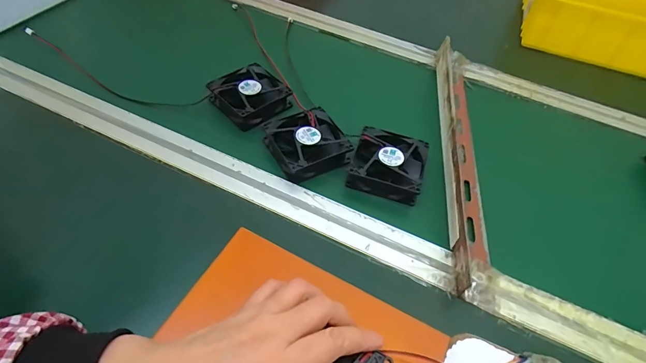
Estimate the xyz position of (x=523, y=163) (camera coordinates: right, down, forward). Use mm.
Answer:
(288, -26, 541)

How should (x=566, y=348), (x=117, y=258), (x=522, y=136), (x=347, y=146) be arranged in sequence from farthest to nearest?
(x=117, y=258) → (x=522, y=136) → (x=347, y=146) → (x=566, y=348)

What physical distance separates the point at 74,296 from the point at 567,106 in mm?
770

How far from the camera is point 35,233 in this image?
49.1cm

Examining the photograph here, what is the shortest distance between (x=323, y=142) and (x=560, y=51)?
1.496 ft

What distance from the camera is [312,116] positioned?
0.446 metres

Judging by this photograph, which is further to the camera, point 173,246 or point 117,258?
point 173,246

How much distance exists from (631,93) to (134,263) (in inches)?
34.29

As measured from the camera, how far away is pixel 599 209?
510 mm

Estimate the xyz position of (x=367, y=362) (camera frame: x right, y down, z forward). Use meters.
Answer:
(0.031, 0.125, 0.260)

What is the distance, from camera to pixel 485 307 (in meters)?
0.338

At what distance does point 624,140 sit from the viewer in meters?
0.493

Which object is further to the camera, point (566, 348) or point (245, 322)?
point (566, 348)

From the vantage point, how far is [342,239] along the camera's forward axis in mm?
376

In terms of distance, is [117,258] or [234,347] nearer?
[234,347]

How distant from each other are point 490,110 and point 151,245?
598mm

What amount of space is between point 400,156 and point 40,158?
416 millimetres

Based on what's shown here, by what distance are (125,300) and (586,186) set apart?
2.436ft

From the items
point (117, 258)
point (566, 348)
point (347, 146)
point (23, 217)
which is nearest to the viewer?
point (566, 348)

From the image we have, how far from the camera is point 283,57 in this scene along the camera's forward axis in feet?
1.795

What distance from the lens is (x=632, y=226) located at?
0.491 metres

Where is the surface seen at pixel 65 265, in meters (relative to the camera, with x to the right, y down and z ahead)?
(-0.370, 0.121, 0.540)

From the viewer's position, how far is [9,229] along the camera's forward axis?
1.505 ft
